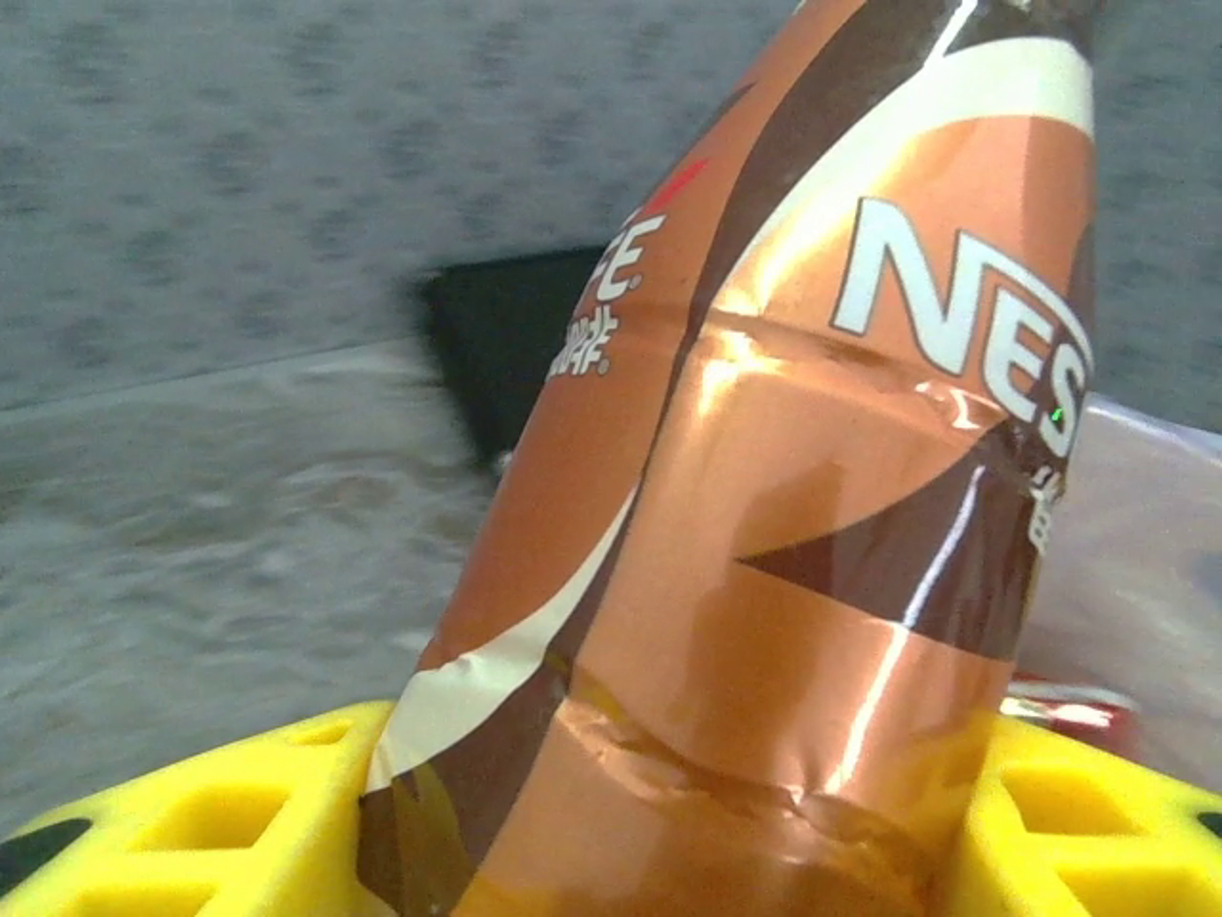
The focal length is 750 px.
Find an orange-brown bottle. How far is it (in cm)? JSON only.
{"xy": [707, 688], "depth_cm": 5.8}
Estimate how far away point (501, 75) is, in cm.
50.9
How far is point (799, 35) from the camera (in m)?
0.08
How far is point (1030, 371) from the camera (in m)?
0.07
